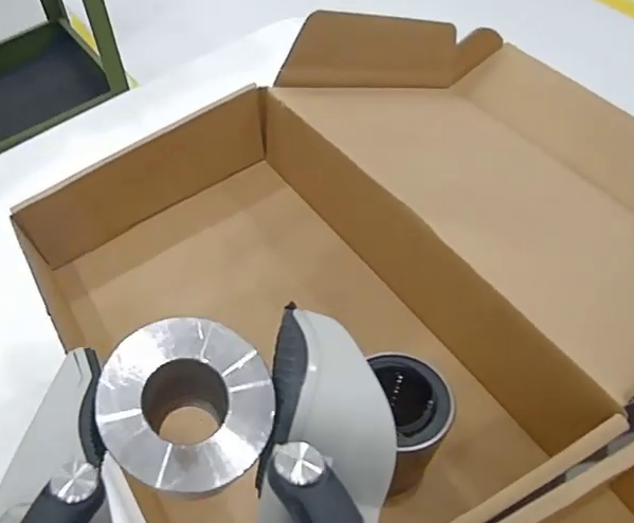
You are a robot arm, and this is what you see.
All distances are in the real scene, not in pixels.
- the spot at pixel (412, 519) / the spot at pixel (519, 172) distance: 26.3cm
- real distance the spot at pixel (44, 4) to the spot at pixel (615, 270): 112.9cm
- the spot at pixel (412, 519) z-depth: 26.9cm
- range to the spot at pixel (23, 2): 171.9cm
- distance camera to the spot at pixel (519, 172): 41.2cm
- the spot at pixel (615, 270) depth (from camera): 33.5cm
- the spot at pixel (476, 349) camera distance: 31.0cm
